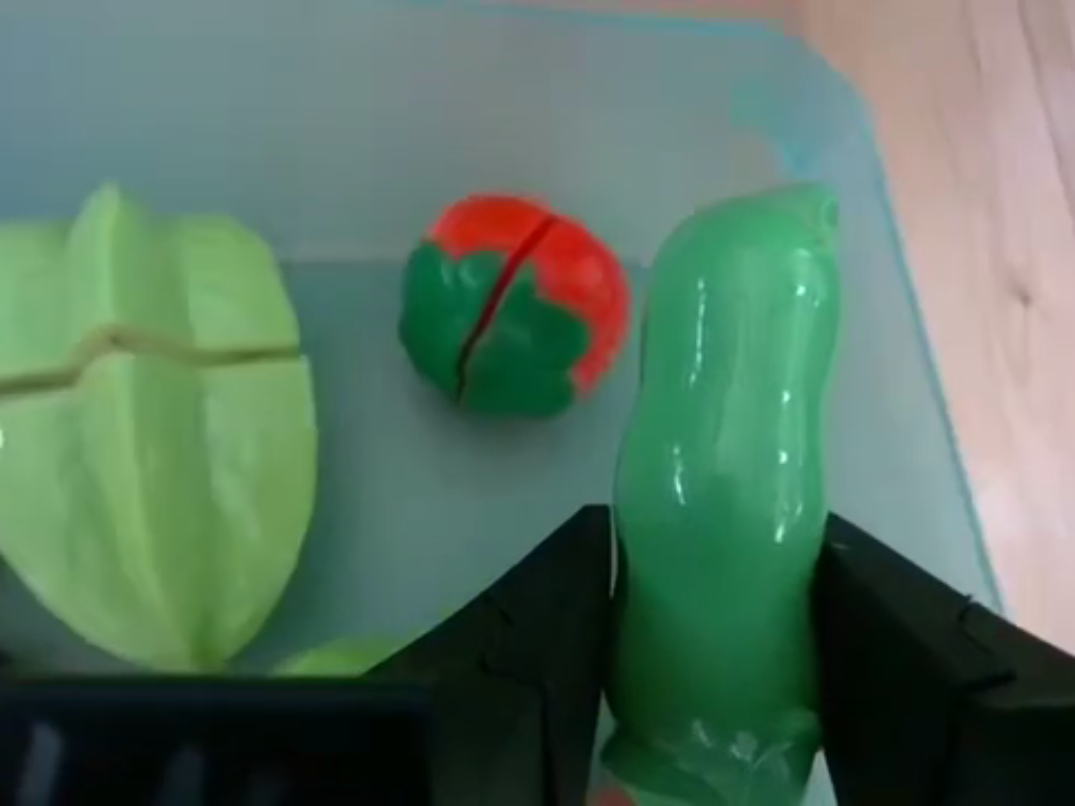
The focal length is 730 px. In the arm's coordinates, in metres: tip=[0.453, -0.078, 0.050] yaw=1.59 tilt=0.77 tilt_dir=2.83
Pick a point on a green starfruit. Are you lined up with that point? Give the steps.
Green starfruit: at (119, 428)
Where the gripper would land if lowered straight down: (696, 537)
Gap right in the picture ≈ -0.083 m
Gap up in the picture ≈ 0.013 m
Picture right, in the arm's axes = (cos(yaw), sin(yaw)) = (cos(1.59), sin(1.59)) = (-0.019, 1.000)
Picture up, in the arm's axes = (-sin(yaw), cos(yaw)) = (-1.000, -0.019)
Move = gap right × picture right + gap up × picture up = -0.083 × (-0.019, 1.000) + 0.013 × (-1.000, -0.019) = (-0.011, -0.083) m
Goal = tip + move = (0.453, -0.078) + (-0.011, -0.083) = (0.442, -0.161) m
Length of the move = √((-0.011)² + (-0.083)²) = 0.084 m
Lined up (within 0.02 m)? 0.084 ≥ 0.02, so no
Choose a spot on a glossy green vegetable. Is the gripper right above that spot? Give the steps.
Glossy green vegetable: at (722, 404)
Where the gripper would land if lowered straight down: (696, 537)
Gap right in the picture ≈ -0.009 m (measured in the arm's xy plane; from this camera angle, the point appears right of the landing spot)
Gap up in the picture ≈ 0.009 m
Picture right, in the arm's axes = (cos(yaw), sin(yaw)) = (cos(1.59), sin(1.59)) = (-0.019, 1.000)
Picture up, in the arm's axes = (-sin(yaw), cos(yaw)) = (-1.000, -0.019)
Move = gap right × picture right + gap up × picture up = -0.009 × (-0.019, 1.000) + 0.009 × (-1.000, -0.019) = (-0.009, -0.009) m
Goal = tip + move = (0.453, -0.078) + (-0.009, -0.009) = (0.444, -0.087) m
Length of the move = √((-0.009)² + (-0.009)²) = 0.013 m
Lined up (within 0.02 m)? 0.013 < 0.02, so yes
